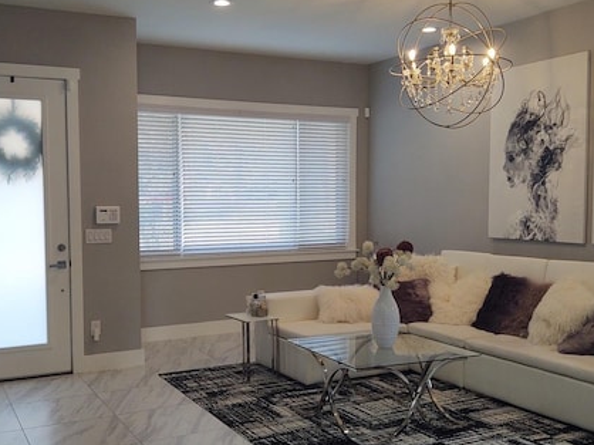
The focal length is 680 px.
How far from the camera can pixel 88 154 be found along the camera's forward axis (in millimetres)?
5362

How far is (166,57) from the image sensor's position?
6.56 meters

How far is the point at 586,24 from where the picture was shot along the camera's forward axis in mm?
5198

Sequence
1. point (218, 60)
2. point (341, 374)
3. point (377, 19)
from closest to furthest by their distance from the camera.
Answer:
1. point (341, 374)
2. point (377, 19)
3. point (218, 60)

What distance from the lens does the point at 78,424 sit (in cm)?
412

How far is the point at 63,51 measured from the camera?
5246mm

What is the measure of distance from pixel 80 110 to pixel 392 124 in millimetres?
3363

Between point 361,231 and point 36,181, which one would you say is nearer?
point 36,181

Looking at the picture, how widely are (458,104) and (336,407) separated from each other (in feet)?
10.6

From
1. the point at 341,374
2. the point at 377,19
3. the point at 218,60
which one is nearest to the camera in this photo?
the point at 341,374

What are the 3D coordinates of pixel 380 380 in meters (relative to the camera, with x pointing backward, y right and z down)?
(-5.20, 0.63, 1.21)

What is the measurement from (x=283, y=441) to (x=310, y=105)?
170 inches

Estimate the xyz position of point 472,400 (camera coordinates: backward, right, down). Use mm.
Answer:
(-4678, 1198, 1216)

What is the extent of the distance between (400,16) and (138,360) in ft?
11.6

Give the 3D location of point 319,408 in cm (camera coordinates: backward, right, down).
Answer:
(-437, 14, 120)

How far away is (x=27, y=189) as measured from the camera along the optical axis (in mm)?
5147

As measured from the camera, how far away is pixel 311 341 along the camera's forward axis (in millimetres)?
4511

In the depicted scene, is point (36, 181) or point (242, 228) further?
point (242, 228)

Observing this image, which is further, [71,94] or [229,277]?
[229,277]

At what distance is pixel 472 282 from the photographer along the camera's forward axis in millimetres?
5417

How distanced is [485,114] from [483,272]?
1462mm

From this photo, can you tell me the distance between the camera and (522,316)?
494 centimetres

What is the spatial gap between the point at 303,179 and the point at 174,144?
1519mm
